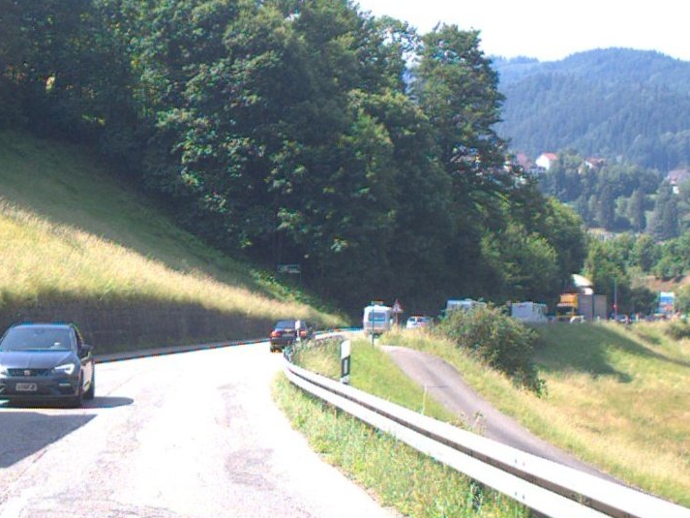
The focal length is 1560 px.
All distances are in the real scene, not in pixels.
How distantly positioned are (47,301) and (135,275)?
15.2 metres

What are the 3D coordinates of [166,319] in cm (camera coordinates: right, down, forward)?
(-860, 280, 7519)

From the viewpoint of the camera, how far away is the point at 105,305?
6295cm

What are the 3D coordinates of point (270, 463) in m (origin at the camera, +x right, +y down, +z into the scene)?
(-0.82, 2.17, 17.34)

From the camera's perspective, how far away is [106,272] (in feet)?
217

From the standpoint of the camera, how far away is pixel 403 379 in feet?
207

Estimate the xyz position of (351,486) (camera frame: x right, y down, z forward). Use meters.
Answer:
(0.06, 2.10, 15.19)

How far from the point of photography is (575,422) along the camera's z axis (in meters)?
67.0

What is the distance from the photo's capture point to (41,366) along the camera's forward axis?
27773 mm

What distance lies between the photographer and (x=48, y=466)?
16.2 m

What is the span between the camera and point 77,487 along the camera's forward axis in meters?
14.3

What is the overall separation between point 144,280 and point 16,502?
186ft

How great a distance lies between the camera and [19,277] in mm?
51066

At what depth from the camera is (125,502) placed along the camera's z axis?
1319cm
